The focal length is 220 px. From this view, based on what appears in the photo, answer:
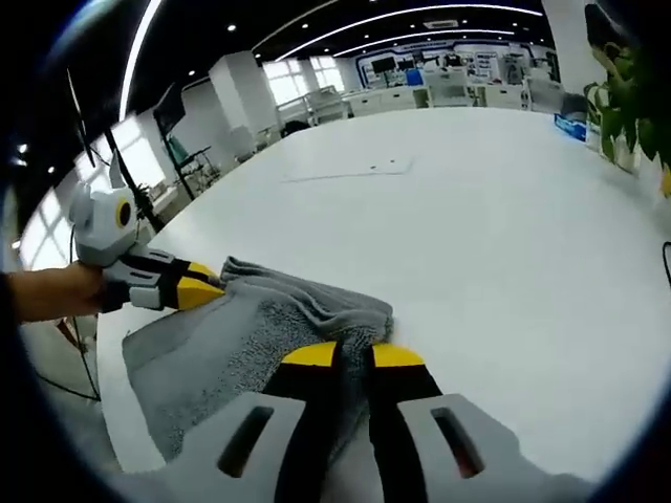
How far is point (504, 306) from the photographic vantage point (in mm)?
117

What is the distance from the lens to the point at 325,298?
140 millimetres

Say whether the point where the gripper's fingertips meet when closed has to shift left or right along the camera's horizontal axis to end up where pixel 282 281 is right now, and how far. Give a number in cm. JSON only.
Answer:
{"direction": "left", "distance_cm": 6.2}

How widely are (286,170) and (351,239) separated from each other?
13.81 inches

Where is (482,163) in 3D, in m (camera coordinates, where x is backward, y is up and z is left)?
(-0.264, 0.118, -0.198)

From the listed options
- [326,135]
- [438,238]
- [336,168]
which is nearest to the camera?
[438,238]

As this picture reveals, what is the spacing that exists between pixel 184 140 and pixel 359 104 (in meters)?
3.732

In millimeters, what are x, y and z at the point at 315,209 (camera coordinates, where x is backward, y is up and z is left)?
(-292, 48, 42)

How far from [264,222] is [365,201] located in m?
0.150

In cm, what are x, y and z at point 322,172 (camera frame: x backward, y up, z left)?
(-39.4, 13.4, 4.5)

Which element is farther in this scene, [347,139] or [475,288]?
[347,139]

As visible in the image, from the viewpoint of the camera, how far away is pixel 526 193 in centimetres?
19.0

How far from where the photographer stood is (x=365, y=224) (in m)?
0.232

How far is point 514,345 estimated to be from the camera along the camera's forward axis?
9.6cm

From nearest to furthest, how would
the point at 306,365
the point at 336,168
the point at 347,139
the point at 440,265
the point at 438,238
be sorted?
the point at 306,365, the point at 440,265, the point at 438,238, the point at 336,168, the point at 347,139

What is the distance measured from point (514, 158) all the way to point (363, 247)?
0.289 meters

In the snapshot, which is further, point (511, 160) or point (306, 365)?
point (511, 160)

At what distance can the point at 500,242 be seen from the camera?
0.157 m

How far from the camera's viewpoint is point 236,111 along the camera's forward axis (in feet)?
11.146

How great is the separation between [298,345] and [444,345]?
8.8cm

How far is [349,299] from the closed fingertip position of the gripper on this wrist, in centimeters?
2.5

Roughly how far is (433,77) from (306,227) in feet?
8.547

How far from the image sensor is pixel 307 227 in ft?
0.850

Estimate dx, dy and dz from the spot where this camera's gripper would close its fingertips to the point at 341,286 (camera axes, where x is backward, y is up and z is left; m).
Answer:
(-0.049, 0.022, 0.016)

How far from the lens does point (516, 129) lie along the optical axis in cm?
35.5

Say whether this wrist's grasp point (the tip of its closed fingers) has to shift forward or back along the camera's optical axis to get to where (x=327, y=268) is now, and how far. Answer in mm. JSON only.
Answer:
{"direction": "forward", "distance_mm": 70}

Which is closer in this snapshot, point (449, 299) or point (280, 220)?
point (449, 299)
